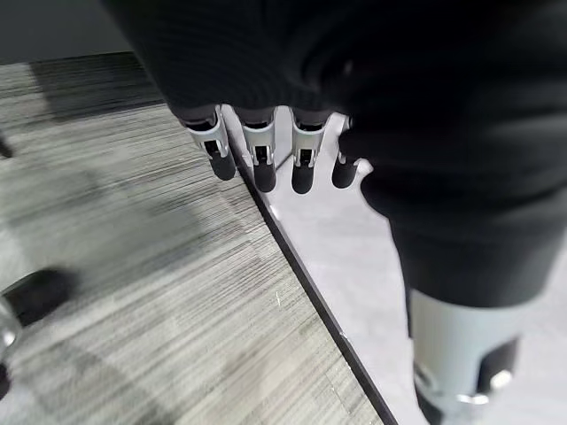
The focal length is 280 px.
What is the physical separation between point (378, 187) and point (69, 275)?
1.825ft

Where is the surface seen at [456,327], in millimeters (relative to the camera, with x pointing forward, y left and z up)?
(92, -55, -32)

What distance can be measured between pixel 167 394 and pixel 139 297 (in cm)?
17.8

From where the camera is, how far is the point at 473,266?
0.243ft

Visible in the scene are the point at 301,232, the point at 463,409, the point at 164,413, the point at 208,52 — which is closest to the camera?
the point at 208,52

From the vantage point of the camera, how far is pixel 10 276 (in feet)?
1.384

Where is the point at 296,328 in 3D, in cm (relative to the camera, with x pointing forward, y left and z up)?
(68.9, -1.6, -24.6)

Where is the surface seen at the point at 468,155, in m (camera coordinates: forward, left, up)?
(0.059, -0.038, 0.016)

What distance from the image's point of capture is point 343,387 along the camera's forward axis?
71.6cm

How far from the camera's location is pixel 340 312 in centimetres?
70.8

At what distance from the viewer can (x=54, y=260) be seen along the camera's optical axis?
1.496 ft

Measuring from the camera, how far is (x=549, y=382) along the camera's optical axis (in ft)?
1.261

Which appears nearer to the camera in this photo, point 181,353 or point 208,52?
point 208,52

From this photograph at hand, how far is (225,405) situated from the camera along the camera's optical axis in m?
0.539

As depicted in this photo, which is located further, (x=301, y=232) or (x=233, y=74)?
(x=301, y=232)

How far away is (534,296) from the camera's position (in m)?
0.080

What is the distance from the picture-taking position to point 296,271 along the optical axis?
0.737m

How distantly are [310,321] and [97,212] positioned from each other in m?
0.532

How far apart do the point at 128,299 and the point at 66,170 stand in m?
0.260

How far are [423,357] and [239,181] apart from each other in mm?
658

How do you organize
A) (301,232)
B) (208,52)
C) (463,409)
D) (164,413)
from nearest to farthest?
(208,52) → (463,409) → (164,413) → (301,232)

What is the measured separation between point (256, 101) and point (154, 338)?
537 mm
